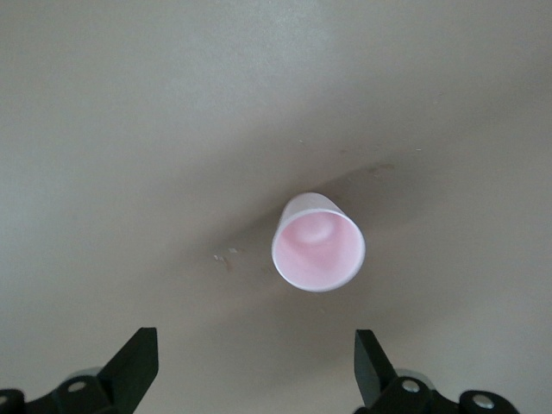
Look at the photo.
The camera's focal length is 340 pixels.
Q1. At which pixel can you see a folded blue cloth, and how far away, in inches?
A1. not visible

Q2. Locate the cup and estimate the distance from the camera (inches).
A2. [318, 242], 14.0 in

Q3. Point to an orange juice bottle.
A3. not in the image

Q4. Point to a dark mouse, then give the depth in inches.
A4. no dark mouse in view

